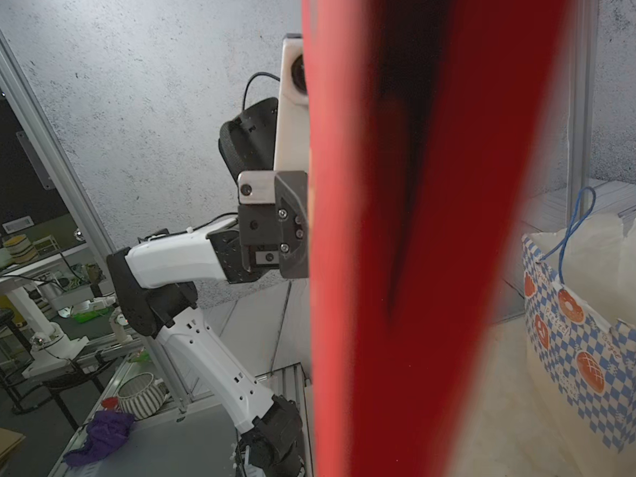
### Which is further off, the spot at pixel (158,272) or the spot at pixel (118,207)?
spot at pixel (118,207)

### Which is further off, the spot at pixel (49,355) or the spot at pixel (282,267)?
spot at pixel (49,355)

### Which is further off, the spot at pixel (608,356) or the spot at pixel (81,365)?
spot at pixel (81,365)

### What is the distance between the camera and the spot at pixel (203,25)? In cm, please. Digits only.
64.4

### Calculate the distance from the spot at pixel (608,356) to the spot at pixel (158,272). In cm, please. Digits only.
53.4

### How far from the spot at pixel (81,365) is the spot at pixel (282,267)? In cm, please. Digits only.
122.7

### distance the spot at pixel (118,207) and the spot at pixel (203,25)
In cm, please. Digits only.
33.6

